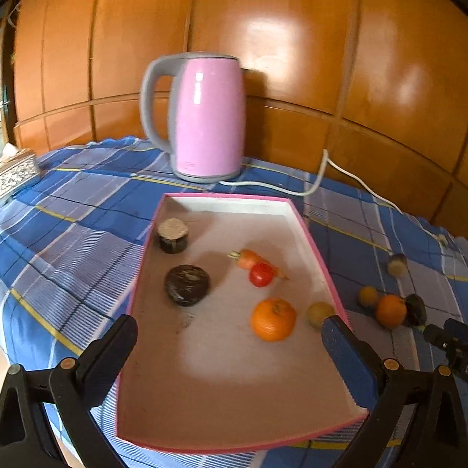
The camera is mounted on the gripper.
What is the 3D position of the carrot relative to the camera, given as x, y, z in m with axes x forward, y right, z up?
(0.237, 0.018, -0.009)
pos of the pink kettle relative to cam, x forward, y right, z up, in m
(0.326, -0.039, 0.208)
